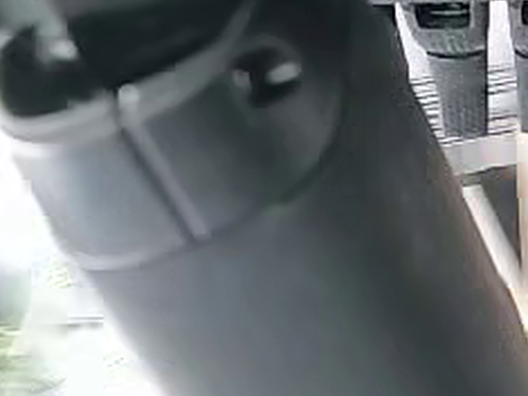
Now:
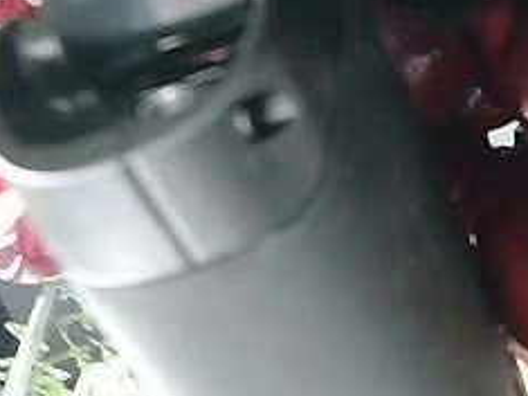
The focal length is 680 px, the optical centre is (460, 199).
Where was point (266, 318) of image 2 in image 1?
moved
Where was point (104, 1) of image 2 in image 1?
moved
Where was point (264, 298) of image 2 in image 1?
moved
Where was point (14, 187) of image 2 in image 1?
moved
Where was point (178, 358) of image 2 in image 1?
on the gripper
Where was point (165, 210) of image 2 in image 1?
moved
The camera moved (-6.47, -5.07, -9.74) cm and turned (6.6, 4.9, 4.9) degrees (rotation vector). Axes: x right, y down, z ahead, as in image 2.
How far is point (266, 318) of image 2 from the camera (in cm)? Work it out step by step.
Same point in image 1: it moved, so can't triangulate
Depth by eye ≈ 6.0 cm
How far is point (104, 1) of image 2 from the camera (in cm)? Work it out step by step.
Same point in image 1: it moved, so can't triangulate
Depth by eye ≈ 5.2 cm
